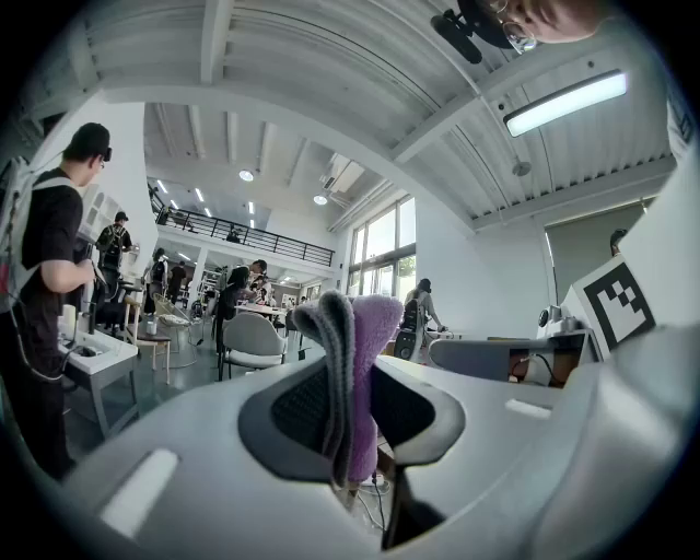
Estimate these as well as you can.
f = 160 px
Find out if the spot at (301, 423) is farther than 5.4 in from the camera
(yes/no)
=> no
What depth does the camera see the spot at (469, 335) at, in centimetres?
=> 218.8 cm
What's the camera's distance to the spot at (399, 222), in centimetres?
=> 475.2 cm
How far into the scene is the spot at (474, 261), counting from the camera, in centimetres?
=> 239.1 cm
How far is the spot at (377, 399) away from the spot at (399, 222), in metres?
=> 5.188 m
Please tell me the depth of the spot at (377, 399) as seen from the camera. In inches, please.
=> 3.2 in
